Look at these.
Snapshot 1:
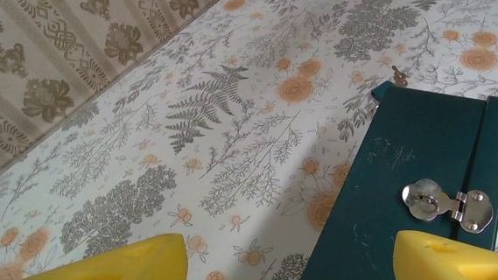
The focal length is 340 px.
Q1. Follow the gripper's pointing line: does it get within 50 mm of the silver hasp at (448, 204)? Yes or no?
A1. no

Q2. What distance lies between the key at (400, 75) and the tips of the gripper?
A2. The distance separating the key at (400, 75) from the fingertips is 364 mm.

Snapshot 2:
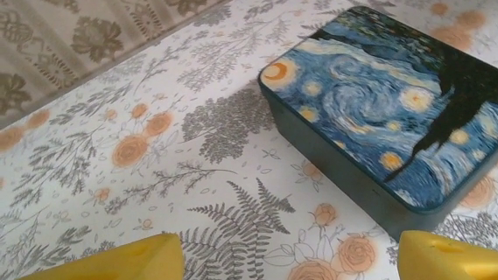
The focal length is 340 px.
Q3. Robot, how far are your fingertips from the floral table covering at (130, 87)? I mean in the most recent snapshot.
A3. The floral table covering at (130, 87) lies roughly 399 mm from the fingertips.

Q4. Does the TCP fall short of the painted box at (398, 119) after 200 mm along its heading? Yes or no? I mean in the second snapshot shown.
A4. no

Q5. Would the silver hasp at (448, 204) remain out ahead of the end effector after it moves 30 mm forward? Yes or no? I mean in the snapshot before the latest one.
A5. yes

